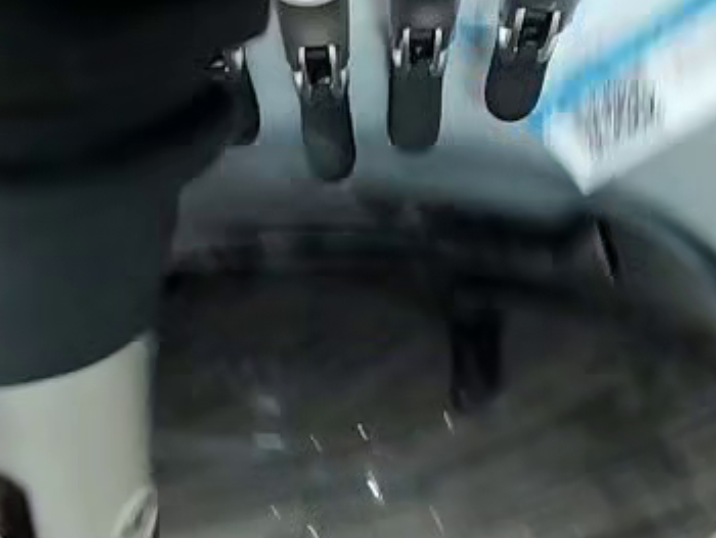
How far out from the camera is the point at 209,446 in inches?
8.33

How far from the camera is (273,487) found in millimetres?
236

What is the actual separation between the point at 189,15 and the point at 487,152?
11.5 centimetres

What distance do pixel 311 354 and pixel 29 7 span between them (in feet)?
0.457

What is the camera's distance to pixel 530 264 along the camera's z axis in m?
0.156

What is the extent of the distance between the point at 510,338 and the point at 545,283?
2.1 cm

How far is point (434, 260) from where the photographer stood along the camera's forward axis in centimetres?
15.4

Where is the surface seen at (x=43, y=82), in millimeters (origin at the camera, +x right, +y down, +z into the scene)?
(-23, -13, 47)

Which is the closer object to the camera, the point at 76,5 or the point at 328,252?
the point at 76,5

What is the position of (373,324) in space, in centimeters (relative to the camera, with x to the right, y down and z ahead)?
(0.4, 1.5, 16.9)

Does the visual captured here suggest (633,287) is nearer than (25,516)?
No

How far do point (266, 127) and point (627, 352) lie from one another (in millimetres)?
113

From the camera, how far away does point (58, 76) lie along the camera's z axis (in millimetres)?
47

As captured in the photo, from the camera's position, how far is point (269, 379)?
18.6 cm

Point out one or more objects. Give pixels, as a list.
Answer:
- blue-and-white label (678,17)

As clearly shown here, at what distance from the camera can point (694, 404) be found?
0.197 meters

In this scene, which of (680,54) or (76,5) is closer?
(76,5)

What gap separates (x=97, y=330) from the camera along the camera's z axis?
2.40 inches
